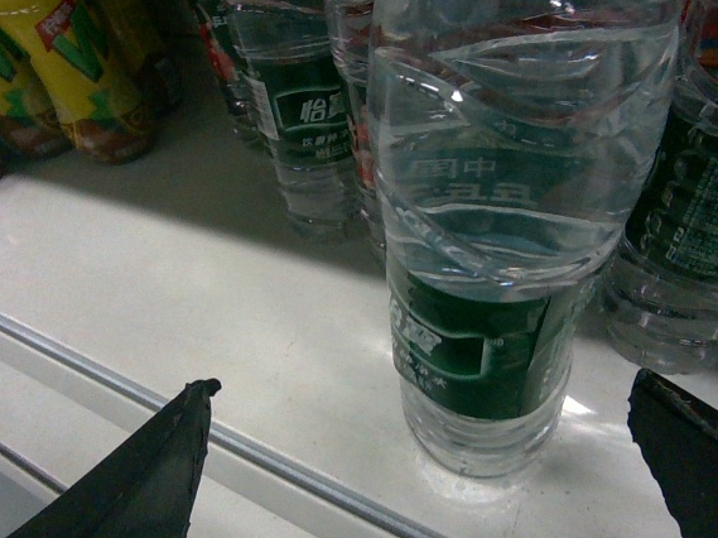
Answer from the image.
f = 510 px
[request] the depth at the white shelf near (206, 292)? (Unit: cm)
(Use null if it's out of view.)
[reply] 30.0 centimeters
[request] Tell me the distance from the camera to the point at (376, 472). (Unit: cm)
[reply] 20.9 centimeters
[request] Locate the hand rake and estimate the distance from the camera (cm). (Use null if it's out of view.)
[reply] null
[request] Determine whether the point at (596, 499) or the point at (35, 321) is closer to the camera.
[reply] The point at (596, 499)
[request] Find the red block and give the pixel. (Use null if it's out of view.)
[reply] null
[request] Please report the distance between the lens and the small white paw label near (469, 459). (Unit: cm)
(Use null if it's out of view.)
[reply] null
